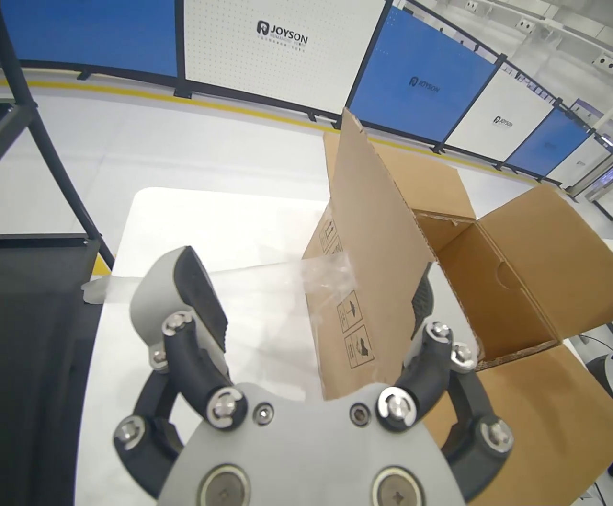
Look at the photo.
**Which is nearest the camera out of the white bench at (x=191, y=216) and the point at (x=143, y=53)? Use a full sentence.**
Of the white bench at (x=191, y=216) and the point at (x=143, y=53), the lower depth value goes to the white bench at (x=191, y=216).

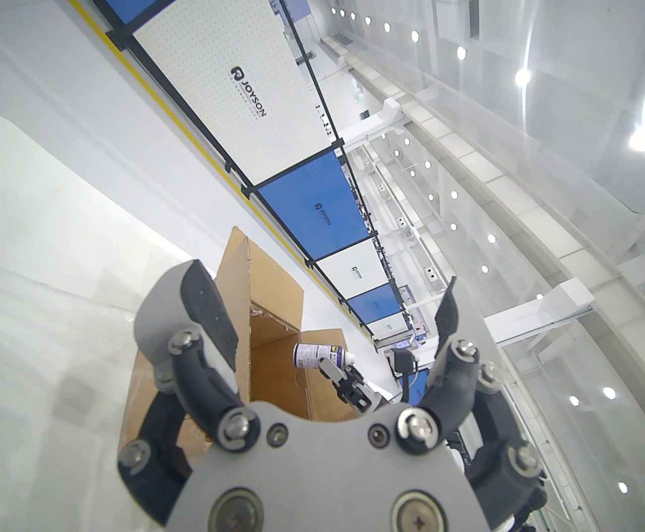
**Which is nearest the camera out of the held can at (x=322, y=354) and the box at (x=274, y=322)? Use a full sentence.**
Of the held can at (x=322, y=354) and the box at (x=274, y=322), the lower depth value goes to the held can.

